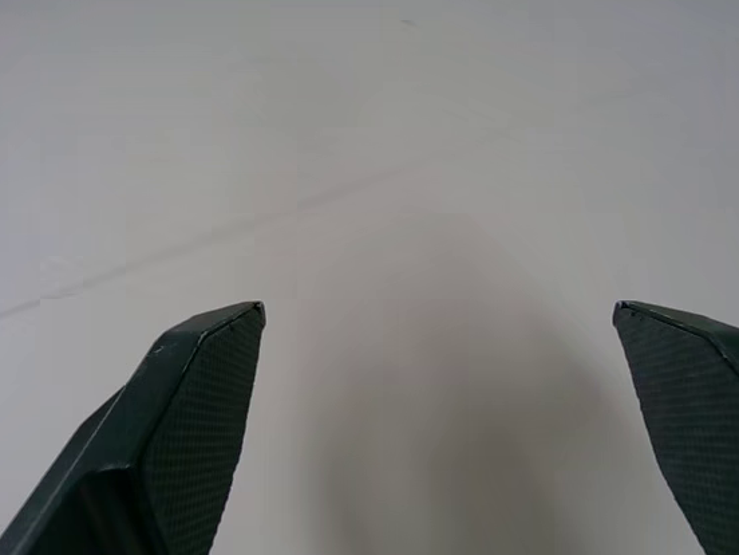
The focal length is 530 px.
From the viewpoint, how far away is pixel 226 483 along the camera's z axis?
8.2cm

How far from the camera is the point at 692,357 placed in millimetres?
77

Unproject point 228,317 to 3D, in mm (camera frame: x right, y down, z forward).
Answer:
(-23, 7, 89)

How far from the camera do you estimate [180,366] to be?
0.07m

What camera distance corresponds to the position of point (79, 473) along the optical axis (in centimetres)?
5.7

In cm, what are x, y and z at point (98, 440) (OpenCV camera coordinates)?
(-3.1, 1.9, 6.1)

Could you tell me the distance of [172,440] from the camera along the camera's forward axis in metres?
0.06

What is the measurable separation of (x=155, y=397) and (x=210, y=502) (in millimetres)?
20

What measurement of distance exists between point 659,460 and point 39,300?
250 millimetres

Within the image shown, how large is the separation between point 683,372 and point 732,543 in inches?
0.94

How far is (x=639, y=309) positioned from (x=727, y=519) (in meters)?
0.04

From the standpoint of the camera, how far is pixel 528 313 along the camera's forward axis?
186mm

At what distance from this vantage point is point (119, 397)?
6.6cm

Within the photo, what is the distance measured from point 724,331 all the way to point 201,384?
0.246 ft

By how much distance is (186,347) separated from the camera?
0.07m

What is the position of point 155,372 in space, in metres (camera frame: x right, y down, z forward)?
(-0.028, 0.012, 0.069)

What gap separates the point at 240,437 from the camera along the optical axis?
89 millimetres
